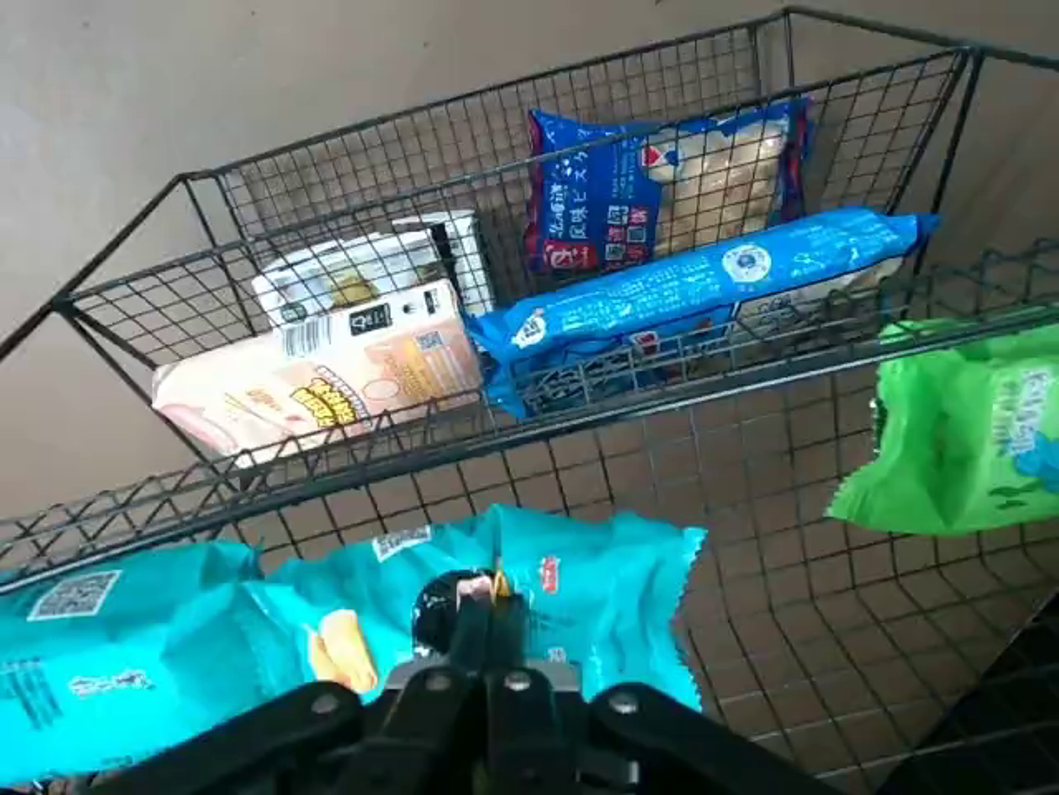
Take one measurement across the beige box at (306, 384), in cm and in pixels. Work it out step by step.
Physical size ≈ 15.3 cm
Edge pixels: (178, 424), (466, 336)
Size in the image = √((466 - 178)² + (424 - 336)²) = 301 px
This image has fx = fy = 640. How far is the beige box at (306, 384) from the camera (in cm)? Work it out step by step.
Distance = focal length × physical size / size in the image = 640 × 15.3 / 301 = 32.5 cm
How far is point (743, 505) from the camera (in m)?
0.591
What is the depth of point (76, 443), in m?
0.533
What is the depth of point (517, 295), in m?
0.505
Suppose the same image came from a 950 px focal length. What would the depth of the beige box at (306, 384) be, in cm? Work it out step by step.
Distance = focal length × physical size / size in the image = 950 × 15.3 / 301 = 48.3 cm
